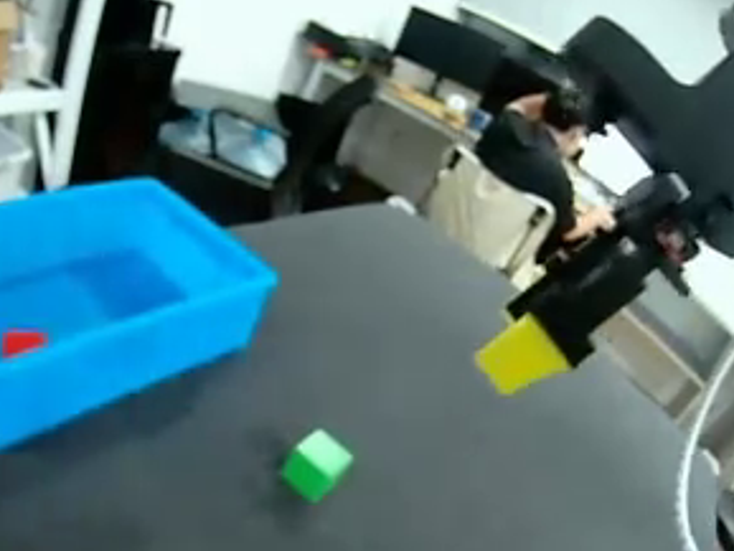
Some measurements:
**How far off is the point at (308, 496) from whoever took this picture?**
Approx. 32.1 centimetres.

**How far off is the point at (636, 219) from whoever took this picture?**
Approx. 18.1 centimetres.

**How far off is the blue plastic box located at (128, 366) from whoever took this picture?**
Approx. 30.9 centimetres.

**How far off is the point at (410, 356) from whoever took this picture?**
Approx. 52.5 centimetres.

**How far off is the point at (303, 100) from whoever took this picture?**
Approx. 250.8 centimetres.

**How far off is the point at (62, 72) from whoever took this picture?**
Approx. 146.8 centimetres.

